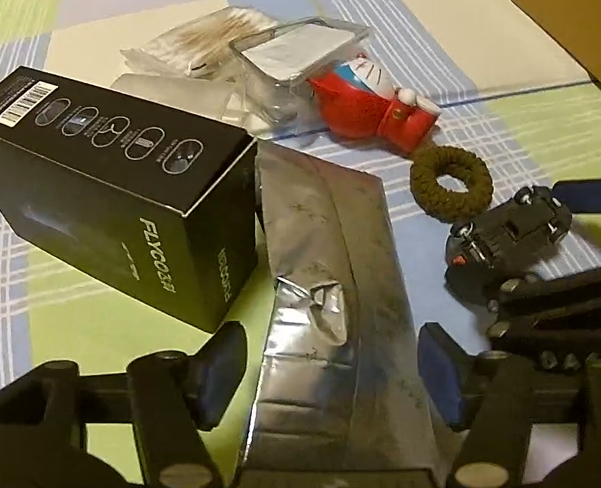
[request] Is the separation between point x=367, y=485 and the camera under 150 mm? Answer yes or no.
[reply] Yes
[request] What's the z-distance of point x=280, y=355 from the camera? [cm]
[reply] 13.0 cm.
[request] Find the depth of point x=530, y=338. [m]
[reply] It's 0.149 m away.
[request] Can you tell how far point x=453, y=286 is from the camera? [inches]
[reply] About 8.8 in.
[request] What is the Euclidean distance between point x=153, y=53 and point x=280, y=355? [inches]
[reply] Looks like 9.8 in.
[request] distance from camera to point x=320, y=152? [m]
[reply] It's 0.282 m away.
